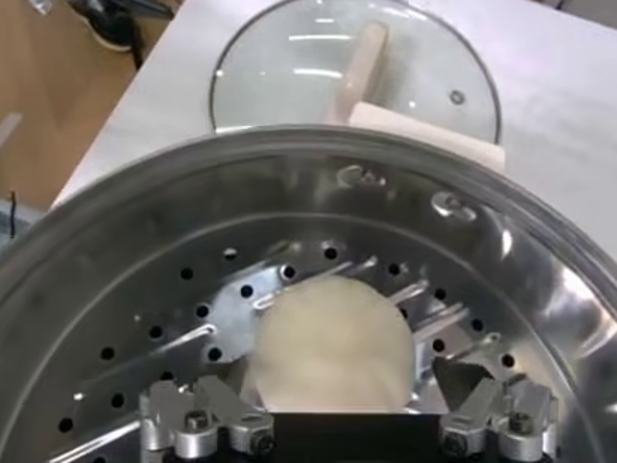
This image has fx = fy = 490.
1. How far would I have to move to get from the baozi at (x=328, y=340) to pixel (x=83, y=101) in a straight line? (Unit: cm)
140.0cm.
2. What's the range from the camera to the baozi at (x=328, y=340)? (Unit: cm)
20.2cm.
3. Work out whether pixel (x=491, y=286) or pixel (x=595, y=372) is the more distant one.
Pixel (x=491, y=286).
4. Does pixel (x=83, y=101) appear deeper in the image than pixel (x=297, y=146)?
Yes.
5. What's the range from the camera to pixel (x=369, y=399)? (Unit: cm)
19.6cm.
